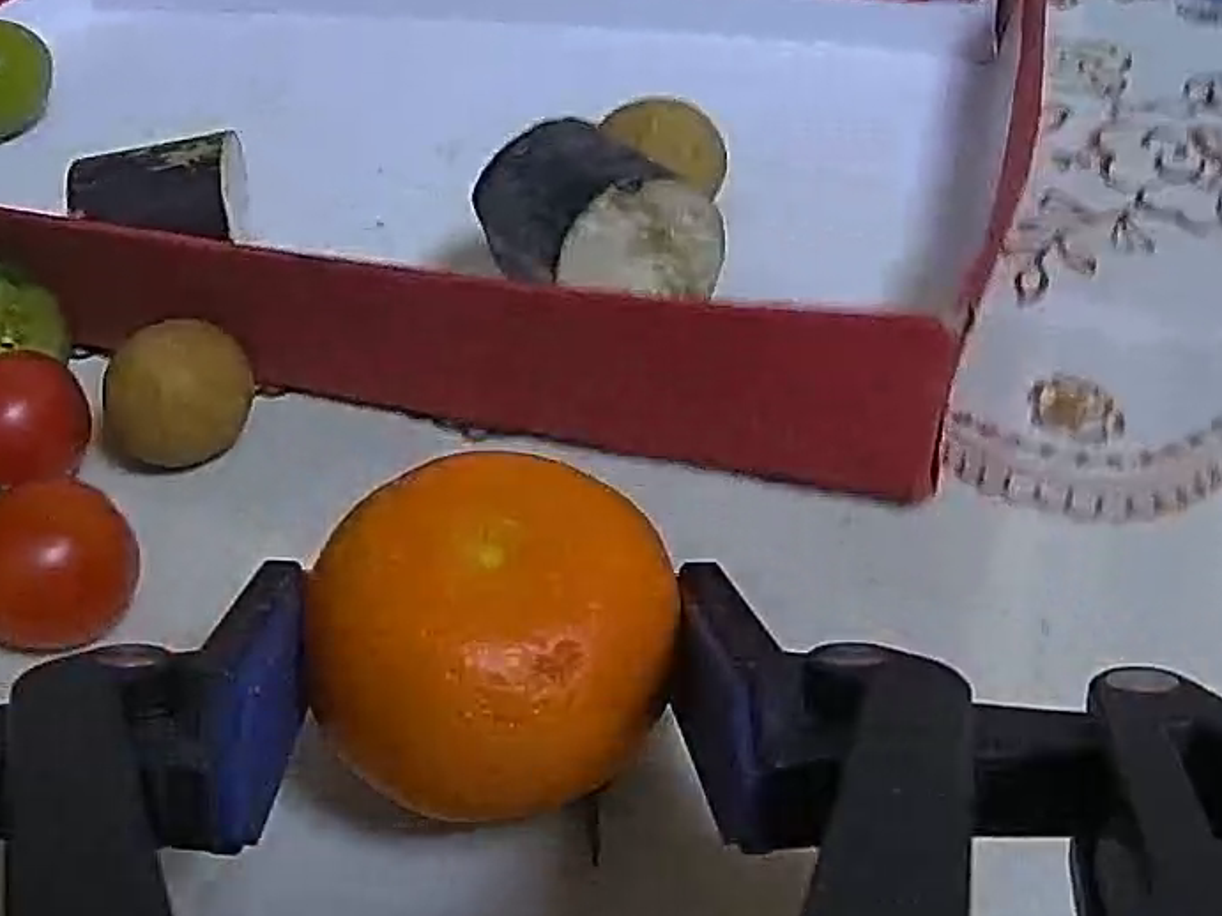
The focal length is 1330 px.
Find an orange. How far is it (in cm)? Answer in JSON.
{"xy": [494, 633], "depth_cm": 11.9}
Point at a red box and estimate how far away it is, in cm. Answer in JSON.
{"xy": [648, 374], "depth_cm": 20.4}
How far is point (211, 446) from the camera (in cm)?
22.3
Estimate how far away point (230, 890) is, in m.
0.151
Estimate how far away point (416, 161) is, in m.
0.321
